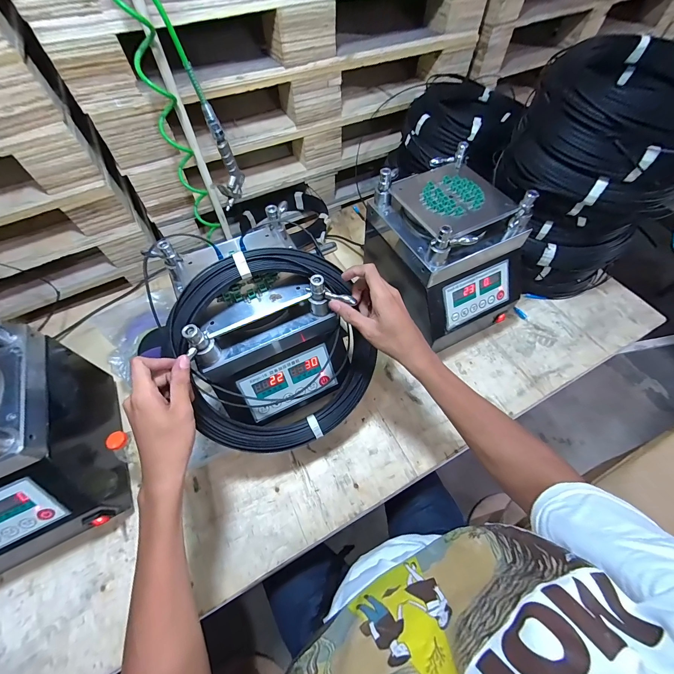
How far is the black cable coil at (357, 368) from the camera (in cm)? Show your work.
Edges: (166, 348), (376, 349)
Physical span ≈ 32.0 cm
Apparent span = √((376 - 166)² + (349 - 348)²) = 210 px
Focal length ≈ 300 px
Distance = focal length · physical span / apparent span = 300 · 32.0 / 210 = 45.7 cm
